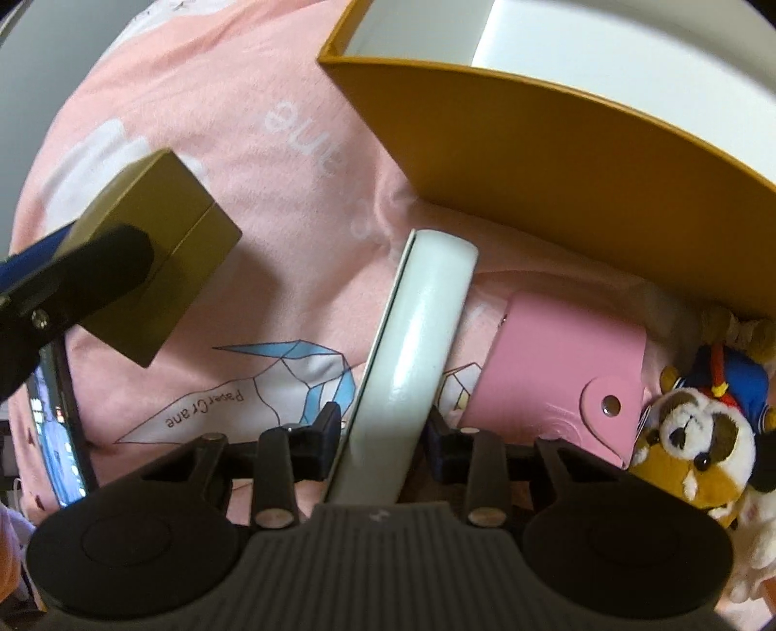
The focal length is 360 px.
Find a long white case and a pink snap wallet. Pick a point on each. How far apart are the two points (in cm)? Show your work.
Long white case: pixel (417, 330), depth ≈ 12.6 cm
Pink snap wallet: pixel (558, 359), depth ≈ 12.9 cm
Difference in the image plane ≈ 5.7 cm
Depth difference = 12.9 - 12.6 = 0.3 cm
Total distance = sqrt(difference in the image plane^2 + depth difference^2) = sqrt(5.7^2 + 0.3^2) = 5.7 cm
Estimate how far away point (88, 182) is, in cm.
12.7
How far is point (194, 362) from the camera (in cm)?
14.1
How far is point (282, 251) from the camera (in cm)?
14.3
